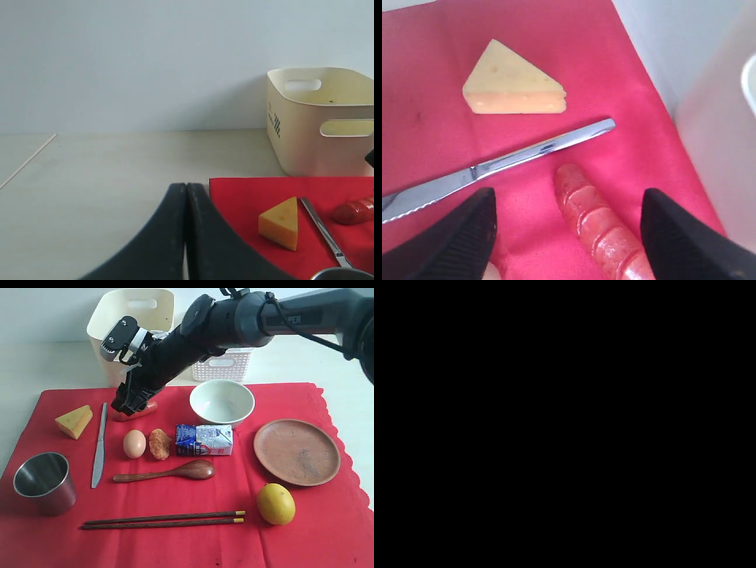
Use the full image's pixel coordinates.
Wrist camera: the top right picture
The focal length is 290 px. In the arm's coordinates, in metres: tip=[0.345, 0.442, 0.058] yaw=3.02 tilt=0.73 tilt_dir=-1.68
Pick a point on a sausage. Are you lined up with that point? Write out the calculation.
Sausage: at (595, 225)
Spot straight below the gripper: (568, 220)
Offset right in the image ≈ 0.016 m
Offset up in the image ≈ -0.003 m
Image right, in the arm's axes = (cos(yaw), sin(yaw)) = (cos(3.02), sin(3.02)) = (-0.993, 0.121)
Image up, in the arm's axes = (-sin(yaw), cos(yaw)) = (-0.121, -0.993)
Move = offset right * image right + offset up * image up = 0.016 * (-0.993, 0.121) + (-0.003) * (-0.121, -0.993) = (-0.016, 0.005) m
New position = tip + move = (0.345, 0.442) + (-0.016, 0.005) = (0.329, 0.447) m
Length of the move = sqrt((-0.016)^2 + 0.005^2) = 0.017 m
Lined up (within 0.02 m)? 0.017 < 0.02, so yes
